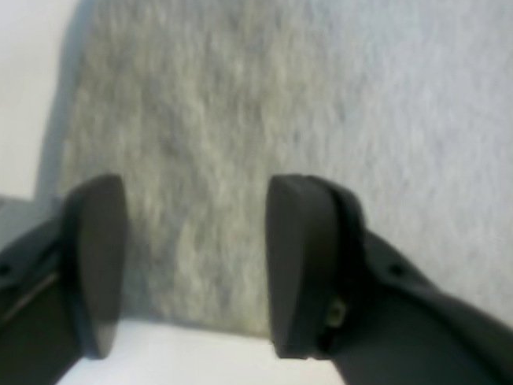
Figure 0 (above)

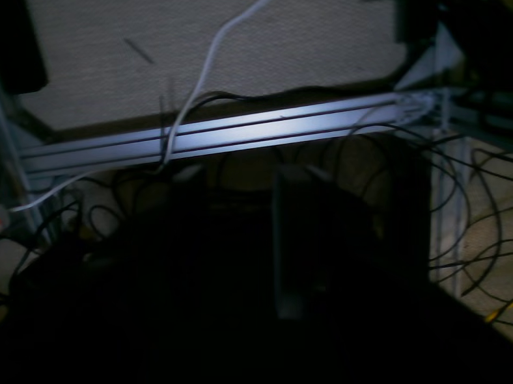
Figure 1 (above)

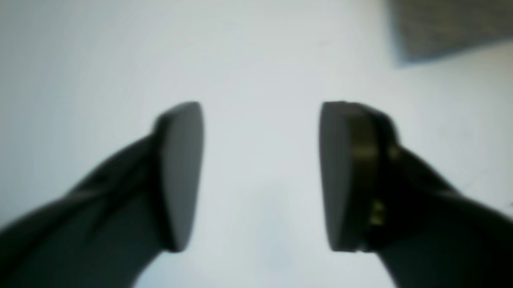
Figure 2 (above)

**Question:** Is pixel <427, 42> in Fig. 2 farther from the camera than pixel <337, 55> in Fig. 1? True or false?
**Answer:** False.

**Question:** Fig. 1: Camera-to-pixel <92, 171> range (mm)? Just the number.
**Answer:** 686

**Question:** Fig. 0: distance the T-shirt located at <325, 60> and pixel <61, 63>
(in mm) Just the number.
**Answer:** 110

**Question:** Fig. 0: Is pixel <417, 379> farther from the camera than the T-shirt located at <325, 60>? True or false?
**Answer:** False.

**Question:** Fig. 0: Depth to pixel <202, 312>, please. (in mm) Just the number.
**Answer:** 137

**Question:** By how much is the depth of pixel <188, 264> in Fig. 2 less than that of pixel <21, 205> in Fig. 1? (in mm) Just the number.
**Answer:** 445

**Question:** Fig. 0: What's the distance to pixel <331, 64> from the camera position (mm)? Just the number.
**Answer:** 196

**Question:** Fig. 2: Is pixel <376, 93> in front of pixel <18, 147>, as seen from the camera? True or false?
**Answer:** True.

